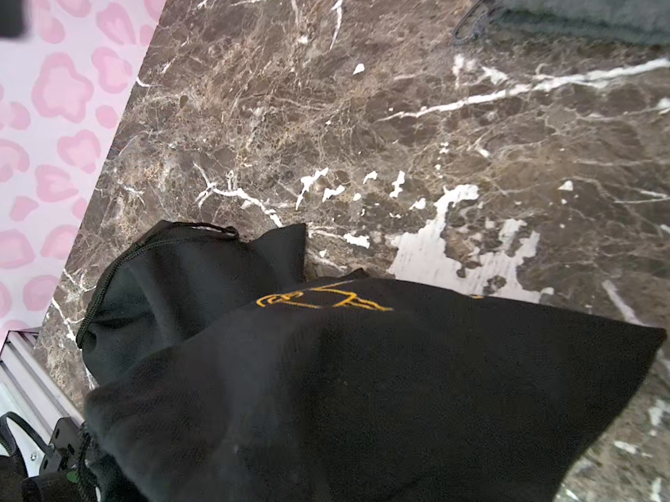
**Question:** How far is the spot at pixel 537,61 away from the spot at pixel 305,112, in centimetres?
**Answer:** Close to 18.3 centimetres.

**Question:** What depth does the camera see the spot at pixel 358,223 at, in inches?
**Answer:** Roughly 11.7 inches.

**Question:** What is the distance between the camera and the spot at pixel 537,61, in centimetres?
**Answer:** It's 27.2 centimetres away.

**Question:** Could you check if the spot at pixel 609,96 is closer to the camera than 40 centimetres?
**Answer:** Yes

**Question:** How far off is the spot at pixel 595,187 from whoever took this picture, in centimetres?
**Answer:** Roughly 23.9 centimetres.

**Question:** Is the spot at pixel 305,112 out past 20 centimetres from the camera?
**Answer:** Yes

